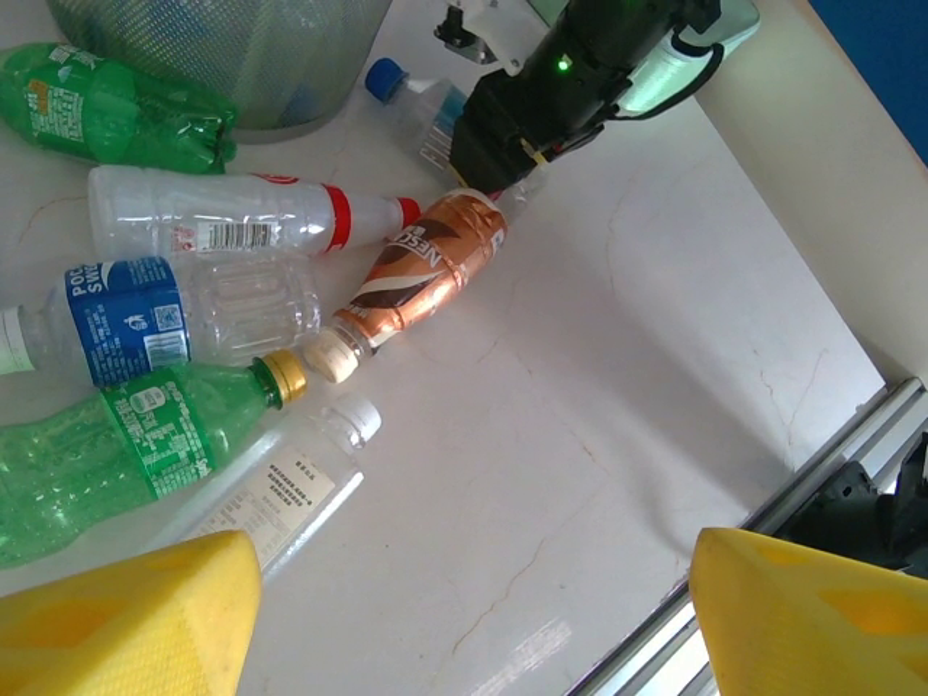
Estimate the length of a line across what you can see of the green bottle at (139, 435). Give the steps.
Physical size ≈ 5.6 cm
Edge pixels: (121, 385), (162, 496)
Apparent size = √((162 − 121)² + (496 − 385)²) = 118 px
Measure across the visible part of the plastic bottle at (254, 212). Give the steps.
Physical size ≈ 4.4 cm
Edge pixels: (254, 176), (254, 248)
Apparent size = 248 − 176 = 72 px
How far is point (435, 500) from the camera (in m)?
0.366
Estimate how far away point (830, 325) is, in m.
0.644
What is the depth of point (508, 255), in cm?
47.3
